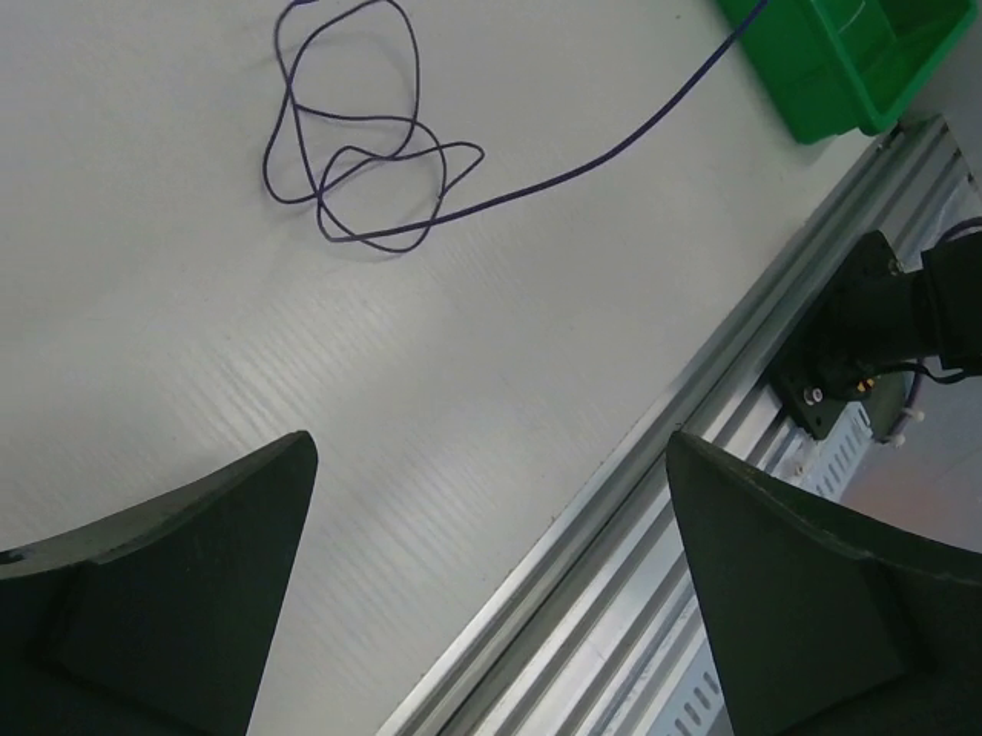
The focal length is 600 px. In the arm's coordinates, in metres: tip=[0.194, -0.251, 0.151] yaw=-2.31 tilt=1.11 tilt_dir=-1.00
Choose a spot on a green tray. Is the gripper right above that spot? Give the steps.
Green tray: pixel (844, 65)
Spot straight below the gripper: (326, 467)
Error right in the picture ~ 0.323 m
Error up in the picture ~ 0.274 m
Picture right, in the arm's axes = (cos(yaw), sin(yaw)) = (cos(-2.31), sin(-2.31)) = (-0.674, -0.739)
Picture up, in the arm's axes = (-sin(yaw), cos(yaw)) = (0.739, -0.674)
Move = error right * picture right + error up * picture up = 0.323 * (-0.674, -0.739) + 0.274 * (0.739, -0.674) = (-0.015, -0.423) m
Goal = tip + move = (0.194, -0.251) + (-0.015, -0.423) = (0.179, -0.674) m
Distance to move = sqrt((-0.015)**2 + (-0.423)**2) = 0.423 m
Lined up (within 0.02 m)? 0.423 >= 0.02, so no
